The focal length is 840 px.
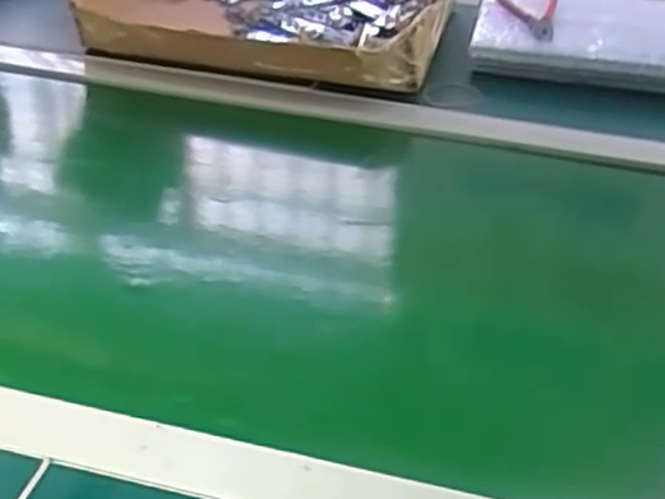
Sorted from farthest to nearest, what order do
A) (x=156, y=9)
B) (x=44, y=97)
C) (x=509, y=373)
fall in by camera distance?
1. (x=44, y=97)
2. (x=509, y=373)
3. (x=156, y=9)

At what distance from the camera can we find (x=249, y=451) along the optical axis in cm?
49.9

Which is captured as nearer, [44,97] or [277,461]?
[277,461]

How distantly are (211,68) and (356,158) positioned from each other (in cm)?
18.4

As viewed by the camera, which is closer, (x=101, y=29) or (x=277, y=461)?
(x=277, y=461)

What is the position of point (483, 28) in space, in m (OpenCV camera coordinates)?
(0.166, -0.244, 0.909)

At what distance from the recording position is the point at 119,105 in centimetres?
90.9

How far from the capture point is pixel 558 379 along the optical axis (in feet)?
4.156

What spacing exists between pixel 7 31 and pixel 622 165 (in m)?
0.698

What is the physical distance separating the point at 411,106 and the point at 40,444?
0.498m

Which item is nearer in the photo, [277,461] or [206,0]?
[277,461]

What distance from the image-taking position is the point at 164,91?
0.877 m

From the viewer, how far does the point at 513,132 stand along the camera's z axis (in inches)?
31.63

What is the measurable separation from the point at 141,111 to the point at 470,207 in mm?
370

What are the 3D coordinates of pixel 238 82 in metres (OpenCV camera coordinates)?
(-0.099, -0.176, 0.883)

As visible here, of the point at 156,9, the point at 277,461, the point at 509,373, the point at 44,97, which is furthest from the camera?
the point at 44,97

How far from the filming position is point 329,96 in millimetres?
862

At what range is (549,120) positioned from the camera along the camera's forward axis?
2.722 ft

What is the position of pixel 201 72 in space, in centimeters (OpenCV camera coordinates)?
(-14.0, -19.0, 89.6)

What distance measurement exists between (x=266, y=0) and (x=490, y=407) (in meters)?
0.715

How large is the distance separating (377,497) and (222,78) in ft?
1.781

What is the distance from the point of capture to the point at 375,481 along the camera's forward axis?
48.3cm

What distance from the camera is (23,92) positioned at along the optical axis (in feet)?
6.374
